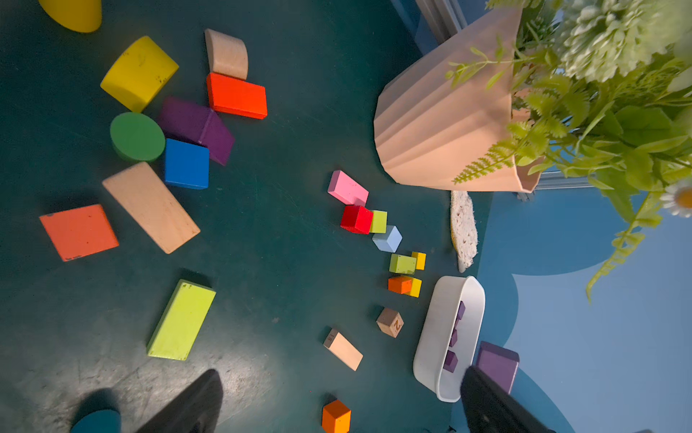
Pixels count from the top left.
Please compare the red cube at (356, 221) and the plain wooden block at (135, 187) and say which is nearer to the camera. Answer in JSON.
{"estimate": "plain wooden block"}
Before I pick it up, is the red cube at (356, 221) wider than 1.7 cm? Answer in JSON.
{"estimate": true}
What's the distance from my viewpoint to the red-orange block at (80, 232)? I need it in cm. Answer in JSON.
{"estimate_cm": 16.3}
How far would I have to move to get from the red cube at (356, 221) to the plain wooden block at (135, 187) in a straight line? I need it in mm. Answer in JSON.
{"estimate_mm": 220}
